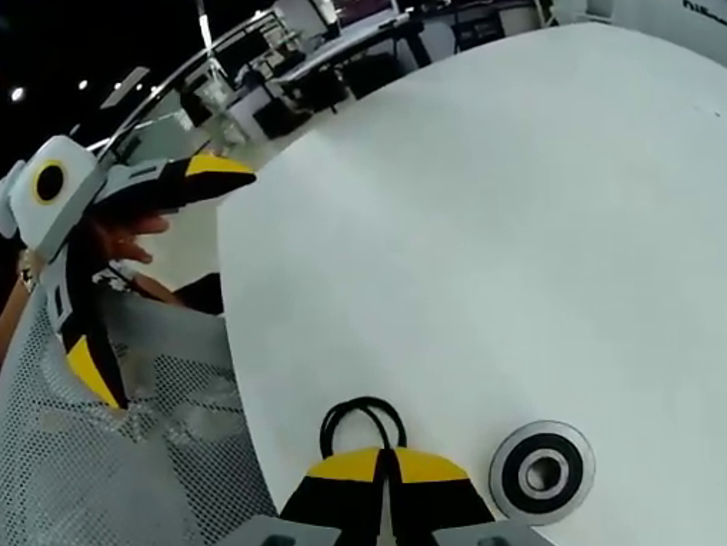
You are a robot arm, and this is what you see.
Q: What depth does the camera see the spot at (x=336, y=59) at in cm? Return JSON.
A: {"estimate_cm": 44.8}
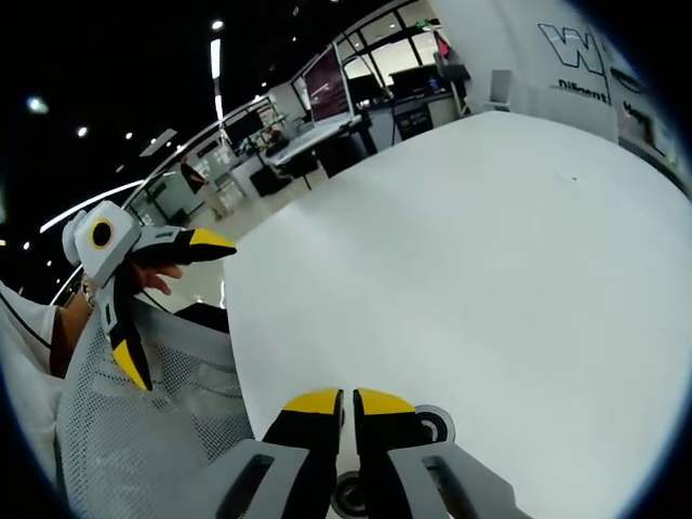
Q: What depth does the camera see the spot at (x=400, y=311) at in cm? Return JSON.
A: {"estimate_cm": 20.4}
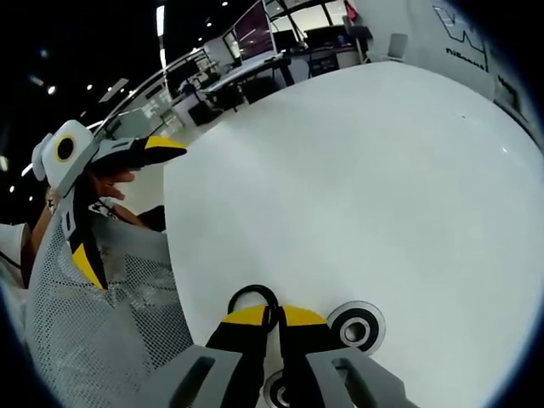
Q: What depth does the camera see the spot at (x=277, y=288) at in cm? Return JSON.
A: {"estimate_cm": 13.8}
